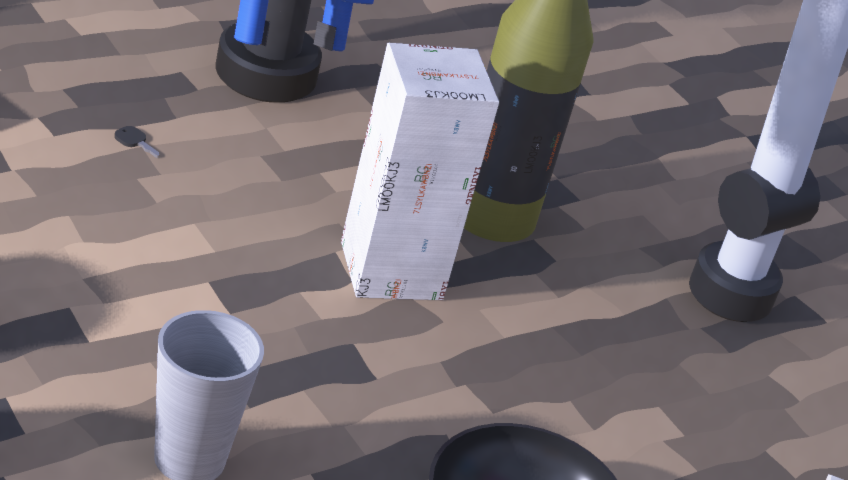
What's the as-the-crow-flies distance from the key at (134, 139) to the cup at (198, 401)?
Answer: About 0.41 meters.
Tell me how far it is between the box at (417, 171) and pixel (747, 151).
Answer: I get 0.49 meters.
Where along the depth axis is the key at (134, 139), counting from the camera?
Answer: Its depth is about 1.52 meters.
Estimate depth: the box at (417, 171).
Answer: 1.35 meters or so.
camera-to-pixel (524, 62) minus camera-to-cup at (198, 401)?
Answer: by 0.25 meters
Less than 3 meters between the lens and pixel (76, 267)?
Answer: Yes.
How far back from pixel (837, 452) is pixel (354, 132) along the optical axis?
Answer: Just about 0.21 meters.
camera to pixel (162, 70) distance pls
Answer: Looks like 1.62 meters.
